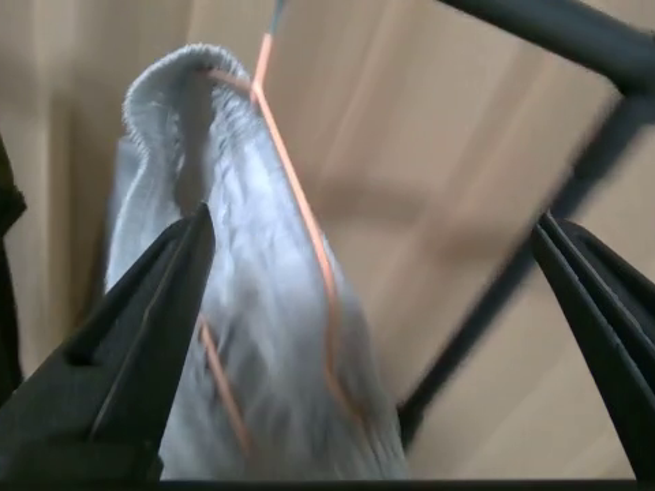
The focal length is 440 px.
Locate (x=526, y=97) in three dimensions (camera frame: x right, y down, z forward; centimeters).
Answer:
(23.8, -17.8, 52.4)

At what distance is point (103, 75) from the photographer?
0.48 meters

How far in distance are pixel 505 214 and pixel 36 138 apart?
615 mm

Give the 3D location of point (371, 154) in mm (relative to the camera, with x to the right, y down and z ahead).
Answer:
(57, -115, 563)

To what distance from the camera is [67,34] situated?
17.96 inches

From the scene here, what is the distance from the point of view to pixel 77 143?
1.743 ft

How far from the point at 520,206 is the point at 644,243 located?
227mm

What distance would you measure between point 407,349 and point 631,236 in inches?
16.13

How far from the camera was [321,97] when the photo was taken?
1.714 feet

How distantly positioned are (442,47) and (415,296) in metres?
0.39

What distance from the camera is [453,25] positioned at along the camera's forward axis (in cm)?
47.1

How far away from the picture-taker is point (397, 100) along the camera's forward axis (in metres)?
0.52

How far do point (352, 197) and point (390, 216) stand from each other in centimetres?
6.3

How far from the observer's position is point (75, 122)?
513 mm

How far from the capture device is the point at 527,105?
53.1cm

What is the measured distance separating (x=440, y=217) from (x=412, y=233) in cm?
4.5

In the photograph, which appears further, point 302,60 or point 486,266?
point 486,266

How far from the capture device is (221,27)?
18.55 inches

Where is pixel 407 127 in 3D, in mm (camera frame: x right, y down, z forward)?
(98, -145, 544)

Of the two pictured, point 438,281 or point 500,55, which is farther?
point 438,281

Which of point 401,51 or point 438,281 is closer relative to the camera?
point 401,51
